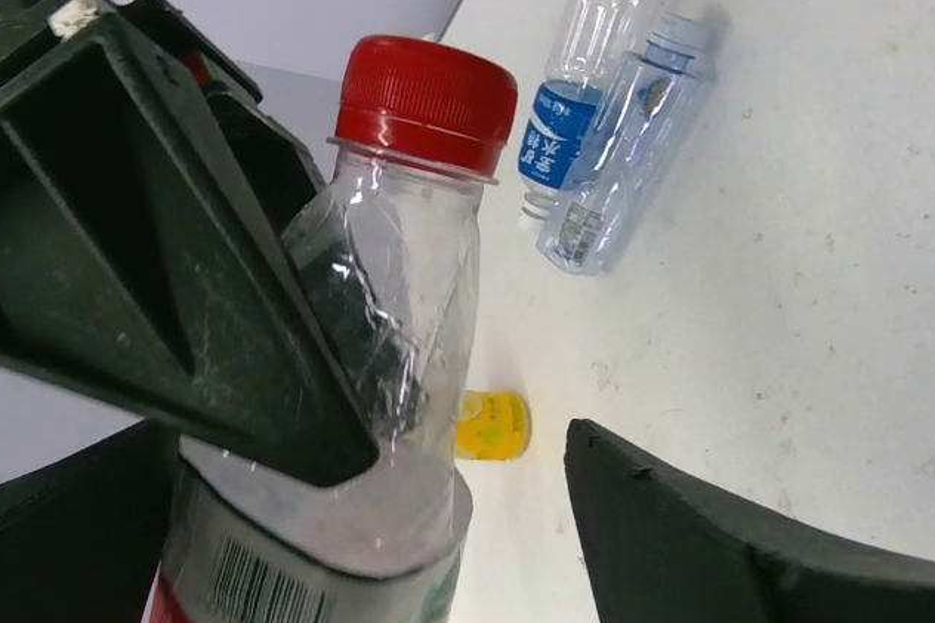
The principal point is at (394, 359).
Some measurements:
1. Suppose the camera sits at the origin with axes x right, y forward, z up. Where, in cm, is the white barcode label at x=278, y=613?
[-2.0, 11.2, -4.5]
